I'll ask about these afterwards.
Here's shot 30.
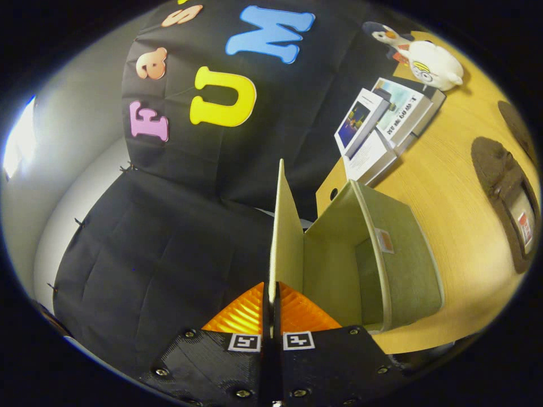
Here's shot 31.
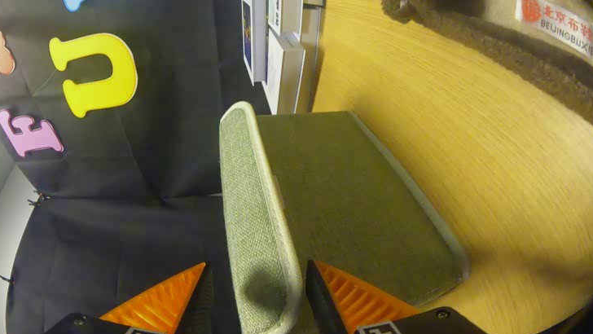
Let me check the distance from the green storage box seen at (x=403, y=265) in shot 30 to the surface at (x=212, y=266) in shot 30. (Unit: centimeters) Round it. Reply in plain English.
The real-world distance between the green storage box seen at (x=403, y=265) in shot 30 and the surface at (x=212, y=266) in shot 30 is approximately 78 cm.
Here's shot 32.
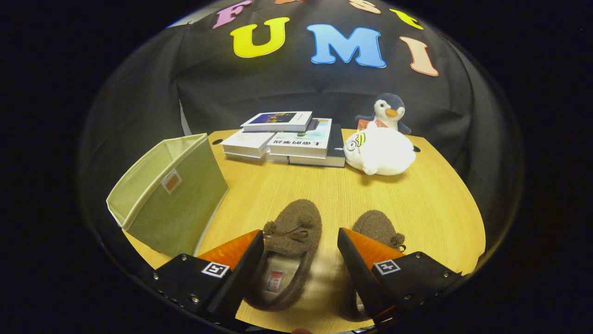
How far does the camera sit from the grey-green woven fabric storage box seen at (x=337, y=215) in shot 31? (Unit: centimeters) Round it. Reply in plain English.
The depth at the grey-green woven fabric storage box seen at (x=337, y=215) in shot 31 is 20 cm.
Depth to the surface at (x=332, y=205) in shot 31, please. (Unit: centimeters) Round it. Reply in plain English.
The surface at (x=332, y=205) in shot 31 appears at a camera distance of 21 cm.
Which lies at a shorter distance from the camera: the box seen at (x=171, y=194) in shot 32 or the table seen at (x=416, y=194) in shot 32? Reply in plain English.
Between the table seen at (x=416, y=194) in shot 32 and the box seen at (x=171, y=194) in shot 32, the nearer to the camera turns out to be the box.
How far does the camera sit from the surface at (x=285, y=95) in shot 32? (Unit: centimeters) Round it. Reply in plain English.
The distance between the lens and the surface at (x=285, y=95) in shot 32 is 64 cm.
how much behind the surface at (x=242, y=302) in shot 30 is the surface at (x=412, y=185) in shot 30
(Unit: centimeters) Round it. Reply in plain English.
The distance from the camera to the surface at (x=412, y=185) in shot 30 exceeds that to the surface at (x=242, y=302) in shot 30 by 21 cm.
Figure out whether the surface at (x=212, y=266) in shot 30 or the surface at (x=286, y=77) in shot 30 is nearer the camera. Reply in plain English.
Of the surface at (x=286, y=77) in shot 30 and the surface at (x=212, y=266) in shot 30, the lower depth value goes to the surface at (x=286, y=77) in shot 30.
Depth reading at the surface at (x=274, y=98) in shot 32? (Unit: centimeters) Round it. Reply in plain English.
The depth of the surface at (x=274, y=98) in shot 32 is 65 cm.
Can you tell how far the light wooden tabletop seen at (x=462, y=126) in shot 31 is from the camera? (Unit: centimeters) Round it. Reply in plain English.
The light wooden tabletop seen at (x=462, y=126) in shot 31 is at a depth of 18 cm.
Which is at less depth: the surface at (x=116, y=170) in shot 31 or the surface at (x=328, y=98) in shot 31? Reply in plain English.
From the camera's viewpoint, the closer of the surface at (x=116, y=170) in shot 31 and the surface at (x=328, y=98) in shot 31 is the surface at (x=328, y=98) in shot 31.
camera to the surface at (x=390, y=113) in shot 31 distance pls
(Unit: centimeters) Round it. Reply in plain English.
The estimated depth of the surface at (x=390, y=113) in shot 31 from the camera is 27 cm.
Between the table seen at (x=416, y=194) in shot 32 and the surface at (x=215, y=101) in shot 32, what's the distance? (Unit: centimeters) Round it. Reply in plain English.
The table seen at (x=416, y=194) in shot 32 and the surface at (x=215, y=101) in shot 32 are 101 cm apart.
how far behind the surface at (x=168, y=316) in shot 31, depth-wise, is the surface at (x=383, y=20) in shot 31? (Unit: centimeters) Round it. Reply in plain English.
With the surface at (x=168, y=316) in shot 31 set to zero depth, the surface at (x=383, y=20) in shot 31 sits at 16 cm.
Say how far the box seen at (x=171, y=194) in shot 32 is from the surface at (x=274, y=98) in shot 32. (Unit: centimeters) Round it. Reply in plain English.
The box seen at (x=171, y=194) in shot 32 and the surface at (x=274, y=98) in shot 32 sit about 67 cm from each other.
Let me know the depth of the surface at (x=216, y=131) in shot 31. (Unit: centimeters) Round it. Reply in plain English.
The range from the camera to the surface at (x=216, y=131) in shot 31 is 90 cm.
